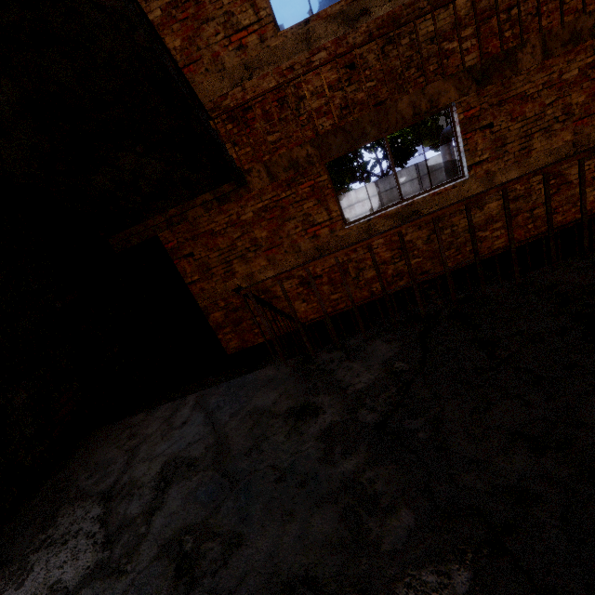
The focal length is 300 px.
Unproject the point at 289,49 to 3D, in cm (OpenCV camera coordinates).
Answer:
(-14, -427, 513)

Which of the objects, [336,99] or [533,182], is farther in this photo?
[533,182]

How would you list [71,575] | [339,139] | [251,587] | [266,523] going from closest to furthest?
1. [251,587]
2. [266,523]
3. [71,575]
4. [339,139]

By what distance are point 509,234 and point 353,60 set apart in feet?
15.6

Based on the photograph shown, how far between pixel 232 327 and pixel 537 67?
25.4ft

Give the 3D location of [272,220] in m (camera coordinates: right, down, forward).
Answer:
(-0.51, -1.60, 6.20)

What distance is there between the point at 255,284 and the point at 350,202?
2090cm

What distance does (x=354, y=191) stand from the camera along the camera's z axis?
841 inches

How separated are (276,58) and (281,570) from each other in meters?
6.61

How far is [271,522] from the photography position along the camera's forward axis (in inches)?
58.1

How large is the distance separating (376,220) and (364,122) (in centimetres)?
234

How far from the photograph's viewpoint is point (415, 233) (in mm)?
6340

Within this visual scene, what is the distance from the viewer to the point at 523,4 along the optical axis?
495 centimetres

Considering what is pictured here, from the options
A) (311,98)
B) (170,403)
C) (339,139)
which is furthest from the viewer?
(311,98)

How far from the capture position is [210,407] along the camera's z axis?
2570 mm

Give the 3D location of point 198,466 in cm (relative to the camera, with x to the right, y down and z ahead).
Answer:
(-67, 114, 201)

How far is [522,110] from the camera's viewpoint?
5520 mm

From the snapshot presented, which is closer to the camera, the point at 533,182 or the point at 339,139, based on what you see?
the point at 339,139

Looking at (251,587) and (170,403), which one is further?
(170,403)

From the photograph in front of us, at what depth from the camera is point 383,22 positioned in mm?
5016

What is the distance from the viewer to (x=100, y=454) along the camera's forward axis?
261 centimetres

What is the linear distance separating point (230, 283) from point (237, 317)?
0.86m

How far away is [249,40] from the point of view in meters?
5.08
